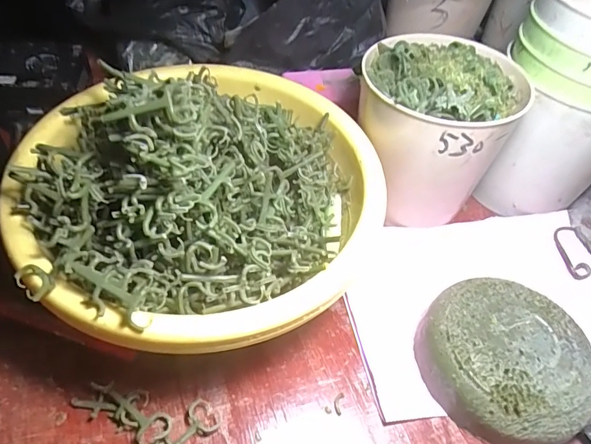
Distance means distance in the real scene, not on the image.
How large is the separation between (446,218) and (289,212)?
0.486ft

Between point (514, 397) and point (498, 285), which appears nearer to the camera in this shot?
point (514, 397)

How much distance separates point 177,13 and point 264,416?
344mm

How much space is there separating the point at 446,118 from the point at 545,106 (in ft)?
0.306

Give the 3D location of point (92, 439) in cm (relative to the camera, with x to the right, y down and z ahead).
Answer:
(-11.7, 12.5, 24.2)

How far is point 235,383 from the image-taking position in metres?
0.270

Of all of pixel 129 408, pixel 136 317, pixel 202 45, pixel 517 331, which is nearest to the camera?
pixel 136 317

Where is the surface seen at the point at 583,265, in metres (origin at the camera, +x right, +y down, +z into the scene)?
(0.229, 0.034, 0.346)

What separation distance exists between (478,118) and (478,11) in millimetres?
248

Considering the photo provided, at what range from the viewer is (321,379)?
278mm

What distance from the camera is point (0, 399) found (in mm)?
251

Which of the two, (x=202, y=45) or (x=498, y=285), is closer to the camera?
(x=498, y=285)

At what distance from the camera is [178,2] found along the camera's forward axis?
1.298 ft

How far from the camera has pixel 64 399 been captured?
0.253 m

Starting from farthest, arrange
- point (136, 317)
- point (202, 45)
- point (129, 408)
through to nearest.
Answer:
point (202, 45), point (129, 408), point (136, 317)

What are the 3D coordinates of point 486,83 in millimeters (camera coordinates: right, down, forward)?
(128, -93, 293)

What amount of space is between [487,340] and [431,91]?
0.538 feet

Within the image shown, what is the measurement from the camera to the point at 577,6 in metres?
0.267

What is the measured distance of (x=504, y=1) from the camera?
0.467 m

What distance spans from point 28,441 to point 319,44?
0.378 m

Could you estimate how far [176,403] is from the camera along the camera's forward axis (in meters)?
0.258

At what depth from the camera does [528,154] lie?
0.338 m

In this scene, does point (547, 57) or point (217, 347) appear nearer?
point (217, 347)
